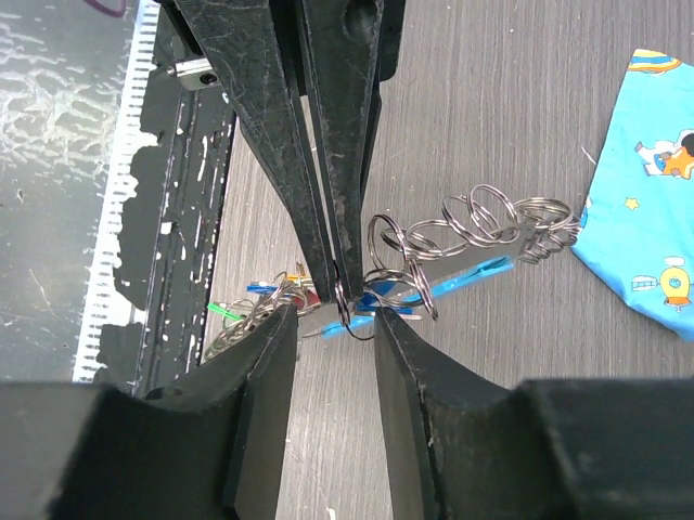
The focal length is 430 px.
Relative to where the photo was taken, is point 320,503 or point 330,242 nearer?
point 330,242

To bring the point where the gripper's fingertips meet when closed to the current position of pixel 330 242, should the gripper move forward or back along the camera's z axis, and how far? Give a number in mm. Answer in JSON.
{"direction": "back", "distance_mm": 22}

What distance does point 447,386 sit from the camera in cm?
7.9

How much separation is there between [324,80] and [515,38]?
45.2 centimetres

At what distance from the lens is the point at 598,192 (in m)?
0.42

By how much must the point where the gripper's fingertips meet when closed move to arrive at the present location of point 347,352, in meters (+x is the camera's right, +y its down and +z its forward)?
(0.009, 0.070, 0.276)

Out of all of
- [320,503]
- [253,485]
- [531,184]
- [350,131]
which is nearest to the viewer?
[253,485]

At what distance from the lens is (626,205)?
41.1cm

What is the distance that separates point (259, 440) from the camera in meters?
0.08

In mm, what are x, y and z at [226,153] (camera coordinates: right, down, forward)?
(-124, -120, 457)

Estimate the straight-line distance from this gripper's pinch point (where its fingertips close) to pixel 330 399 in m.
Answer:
0.29

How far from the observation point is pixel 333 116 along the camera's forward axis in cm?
10.5

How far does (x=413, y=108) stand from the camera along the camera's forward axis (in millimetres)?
453

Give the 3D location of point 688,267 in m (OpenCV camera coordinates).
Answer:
(0.319, 0.002, 0.387)

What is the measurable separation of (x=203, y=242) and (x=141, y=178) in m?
0.10

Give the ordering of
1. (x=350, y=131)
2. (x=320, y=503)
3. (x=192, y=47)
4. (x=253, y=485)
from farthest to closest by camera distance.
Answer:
1. (x=320, y=503)
2. (x=192, y=47)
3. (x=350, y=131)
4. (x=253, y=485)

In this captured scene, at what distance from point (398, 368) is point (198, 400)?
0.04 meters

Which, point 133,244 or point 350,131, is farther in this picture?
point 133,244

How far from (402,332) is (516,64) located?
44.5 cm

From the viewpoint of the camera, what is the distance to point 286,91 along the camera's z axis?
0.10m

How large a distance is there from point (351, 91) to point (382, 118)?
1.215 feet

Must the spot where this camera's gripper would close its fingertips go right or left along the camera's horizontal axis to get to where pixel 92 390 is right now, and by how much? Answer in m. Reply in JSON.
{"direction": "left", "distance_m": 0.018}

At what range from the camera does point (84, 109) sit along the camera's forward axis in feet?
1.54

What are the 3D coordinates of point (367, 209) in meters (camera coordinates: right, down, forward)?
(0.027, -0.057, 0.442)

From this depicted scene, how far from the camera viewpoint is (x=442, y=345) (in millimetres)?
422

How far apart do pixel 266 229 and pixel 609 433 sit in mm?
428
